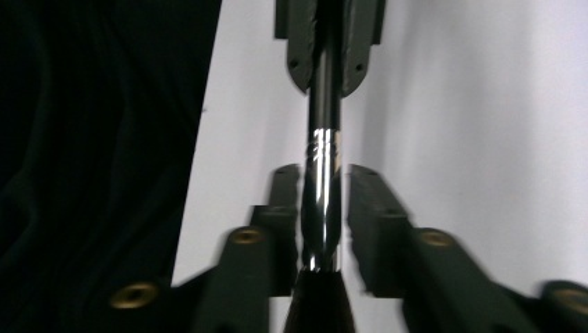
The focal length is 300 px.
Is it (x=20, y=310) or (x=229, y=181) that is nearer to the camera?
(x=229, y=181)

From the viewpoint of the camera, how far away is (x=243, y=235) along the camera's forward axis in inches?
2.78

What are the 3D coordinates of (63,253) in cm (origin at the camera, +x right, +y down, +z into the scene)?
(-19.0, 7.2, 24.7)

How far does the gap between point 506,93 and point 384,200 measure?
149 mm

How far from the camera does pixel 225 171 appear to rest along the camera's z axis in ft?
0.588

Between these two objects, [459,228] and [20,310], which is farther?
[20,310]

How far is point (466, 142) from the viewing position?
172 millimetres

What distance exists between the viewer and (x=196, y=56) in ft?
0.919

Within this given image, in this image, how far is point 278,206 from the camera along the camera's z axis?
7.9 centimetres

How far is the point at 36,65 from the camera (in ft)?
0.697

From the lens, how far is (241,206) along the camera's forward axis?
17.4 cm

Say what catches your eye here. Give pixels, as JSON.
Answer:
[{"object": "metal band", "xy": [323, 149]}]

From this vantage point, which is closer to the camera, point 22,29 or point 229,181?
point 229,181

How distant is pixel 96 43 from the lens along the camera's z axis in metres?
0.258

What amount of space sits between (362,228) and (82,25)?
0.295 metres

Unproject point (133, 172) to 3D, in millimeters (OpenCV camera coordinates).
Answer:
(-141, 6, 265)

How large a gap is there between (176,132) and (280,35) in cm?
22.1
